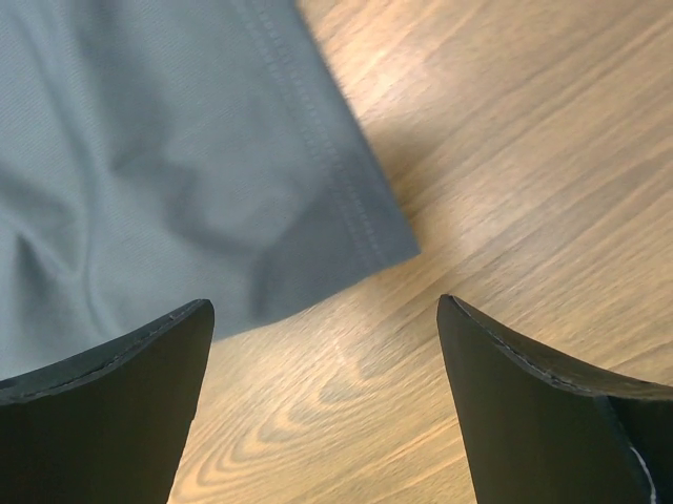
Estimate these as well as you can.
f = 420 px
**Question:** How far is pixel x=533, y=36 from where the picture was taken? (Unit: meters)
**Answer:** 0.152 m

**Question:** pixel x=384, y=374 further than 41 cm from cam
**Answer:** no

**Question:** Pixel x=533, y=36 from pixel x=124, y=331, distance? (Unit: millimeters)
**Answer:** 217 mm

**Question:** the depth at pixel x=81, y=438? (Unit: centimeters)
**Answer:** 7.4 cm

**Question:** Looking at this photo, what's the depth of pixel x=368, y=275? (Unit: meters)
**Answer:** 0.182 m

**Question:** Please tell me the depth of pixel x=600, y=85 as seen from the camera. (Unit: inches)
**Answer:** 6.1 in

